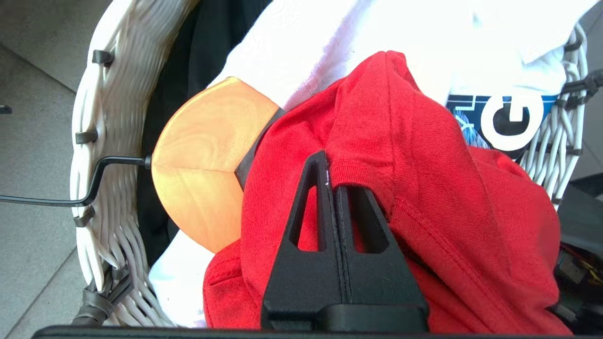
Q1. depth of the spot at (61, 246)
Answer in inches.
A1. 17.3 in.

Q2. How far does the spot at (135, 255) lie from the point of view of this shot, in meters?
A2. 0.201 m.

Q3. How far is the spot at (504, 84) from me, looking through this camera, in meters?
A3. 0.202 m.

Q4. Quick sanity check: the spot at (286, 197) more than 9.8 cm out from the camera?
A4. Yes.

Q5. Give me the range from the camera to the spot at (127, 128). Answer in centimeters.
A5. 18.2 cm.

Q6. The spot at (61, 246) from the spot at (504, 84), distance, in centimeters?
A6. 56.3 cm.

